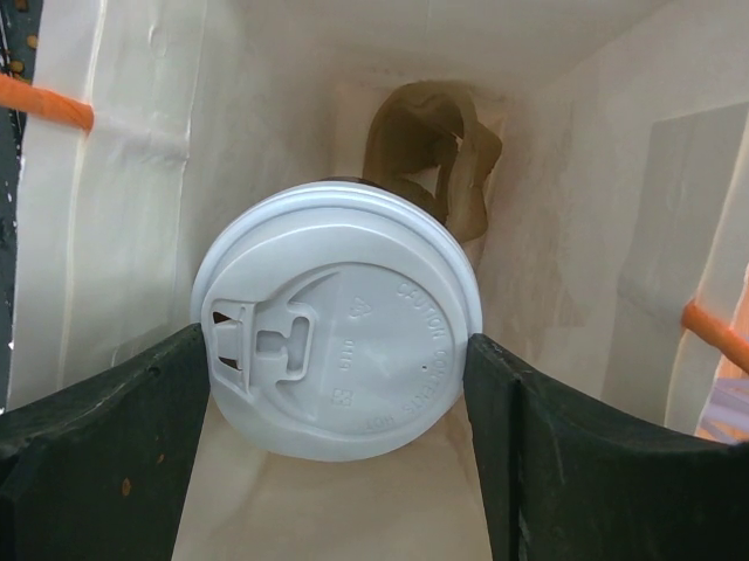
(1) Along the viewing direction, how far away is the white lid? Reply in plain English.
Solution: As far as I can tell, the white lid is 5 inches from the camera.
(2) Give me the width of the white lid, please. Reply in plain English.
Solution: Measured across, the white lid comes to 3 inches.
